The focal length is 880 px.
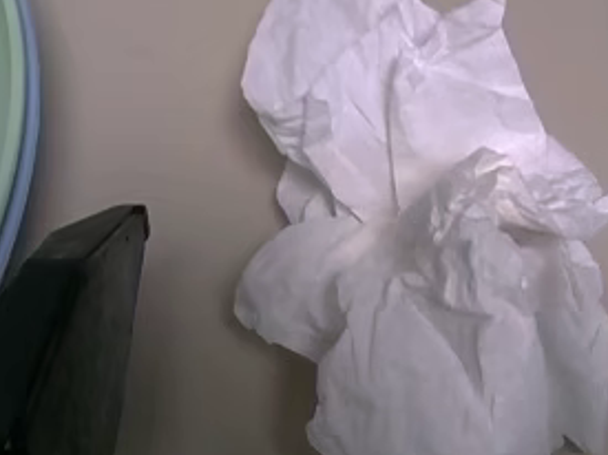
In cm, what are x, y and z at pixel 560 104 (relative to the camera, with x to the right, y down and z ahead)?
(5.6, -2.7, 18.6)

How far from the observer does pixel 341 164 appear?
15.5 centimetres

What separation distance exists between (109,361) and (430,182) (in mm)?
66

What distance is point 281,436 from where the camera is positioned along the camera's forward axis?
160 millimetres

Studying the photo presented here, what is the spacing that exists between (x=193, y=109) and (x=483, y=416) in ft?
0.296

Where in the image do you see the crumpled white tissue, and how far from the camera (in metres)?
(425, 292), 0.139 metres

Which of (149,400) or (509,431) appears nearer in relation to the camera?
(509,431)

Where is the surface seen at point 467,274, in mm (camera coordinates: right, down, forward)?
(26, 7, 135)

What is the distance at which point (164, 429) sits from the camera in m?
0.160

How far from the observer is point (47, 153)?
0.181 m

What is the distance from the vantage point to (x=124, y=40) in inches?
7.54

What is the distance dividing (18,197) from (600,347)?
107mm

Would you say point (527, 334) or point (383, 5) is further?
point (383, 5)

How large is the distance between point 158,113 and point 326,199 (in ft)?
0.152

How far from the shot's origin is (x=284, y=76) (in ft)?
0.538

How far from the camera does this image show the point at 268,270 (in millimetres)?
153

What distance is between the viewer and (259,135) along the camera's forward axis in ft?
0.599
